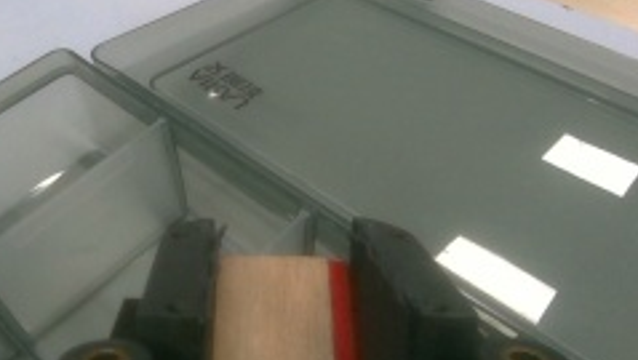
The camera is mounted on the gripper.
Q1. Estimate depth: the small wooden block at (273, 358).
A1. 86 millimetres.

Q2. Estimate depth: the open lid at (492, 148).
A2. 207 millimetres.

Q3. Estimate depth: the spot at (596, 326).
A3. 166 millimetres.

